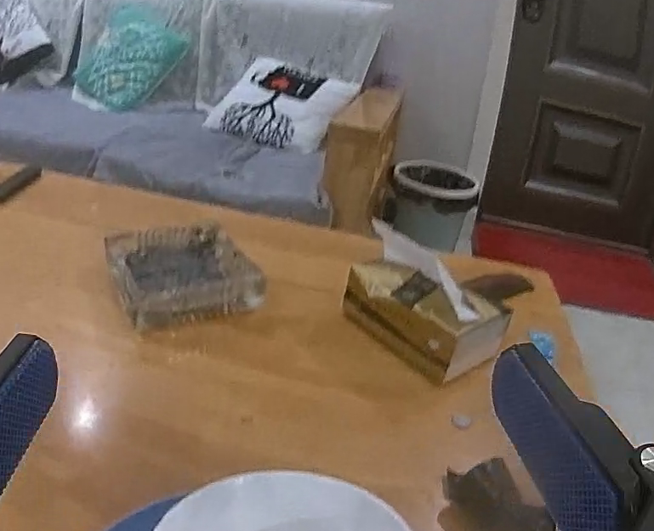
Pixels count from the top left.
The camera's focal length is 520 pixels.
Between the spot at pixel [445, 437] and the spot at pixel [503, 335], which is at greater depth? The spot at pixel [503, 335]
So how far away from us is the spot at pixel [611, 287] in this picture? Approx. 1.83 m
Compare the depth of the spot at pixel [417, 393] and the spot at pixel [604, 39]; which is closer to the camera? The spot at pixel [417, 393]
i need the depth for the spot at pixel [631, 266] Approx. 2.02 m
Estimate the camera's range to the spot at pixel [42, 74]. Approx. 1.89 m
What is the Euclidean distance between the spot at pixel [417, 393] and the spot at pixel [503, 335]? Approx. 0.13 m
